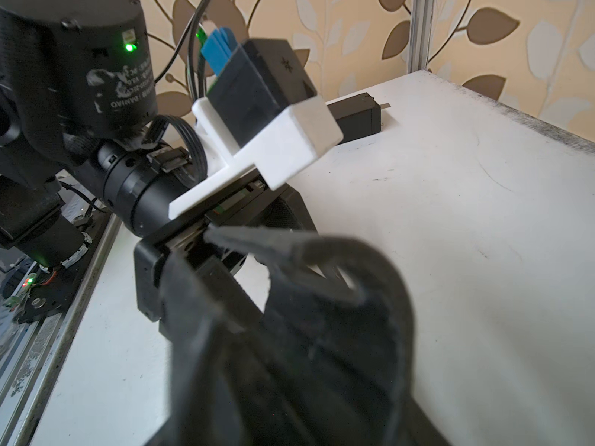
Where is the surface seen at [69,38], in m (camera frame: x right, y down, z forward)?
(-0.110, -0.082, 0.116)

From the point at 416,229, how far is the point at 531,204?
0.423 ft

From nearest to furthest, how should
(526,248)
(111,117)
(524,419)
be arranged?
(111,117), (524,419), (526,248)

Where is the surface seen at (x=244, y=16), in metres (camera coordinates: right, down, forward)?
(-0.113, -0.404, 0.513)

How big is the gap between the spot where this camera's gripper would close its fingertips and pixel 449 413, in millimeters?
164

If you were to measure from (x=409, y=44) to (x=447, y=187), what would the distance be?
1.513 ft

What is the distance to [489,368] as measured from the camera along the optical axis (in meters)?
0.20

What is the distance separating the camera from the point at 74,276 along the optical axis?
35.5 centimetres

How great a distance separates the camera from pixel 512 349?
0.20 meters

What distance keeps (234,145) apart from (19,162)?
16.0cm

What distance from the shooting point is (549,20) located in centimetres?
35.3

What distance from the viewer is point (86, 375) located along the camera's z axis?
26.2 cm

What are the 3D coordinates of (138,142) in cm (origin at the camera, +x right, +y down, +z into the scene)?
(-10.4, -4.9, 16.0)

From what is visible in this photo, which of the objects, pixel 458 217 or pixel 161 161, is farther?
pixel 458 217

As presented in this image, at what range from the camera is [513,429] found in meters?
0.17

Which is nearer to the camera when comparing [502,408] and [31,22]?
[31,22]

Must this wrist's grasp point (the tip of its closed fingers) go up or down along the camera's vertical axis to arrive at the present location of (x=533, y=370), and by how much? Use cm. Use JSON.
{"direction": "down", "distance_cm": 5.4}

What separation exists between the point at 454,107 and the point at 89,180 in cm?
54.3

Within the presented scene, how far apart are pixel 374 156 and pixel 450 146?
11.1 cm

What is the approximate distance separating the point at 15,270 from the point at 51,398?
213 millimetres

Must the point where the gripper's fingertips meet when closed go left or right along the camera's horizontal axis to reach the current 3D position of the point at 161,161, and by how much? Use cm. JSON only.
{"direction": "left", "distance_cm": 8.4}

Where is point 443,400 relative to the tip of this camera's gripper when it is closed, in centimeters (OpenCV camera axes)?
(11.0, 7.5, 9.6)

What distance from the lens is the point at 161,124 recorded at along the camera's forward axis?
6.22 inches

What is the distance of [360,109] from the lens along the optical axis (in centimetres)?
43.2

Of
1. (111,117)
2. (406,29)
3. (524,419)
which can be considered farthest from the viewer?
(406,29)

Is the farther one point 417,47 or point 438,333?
point 417,47

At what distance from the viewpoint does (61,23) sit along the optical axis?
11.3cm
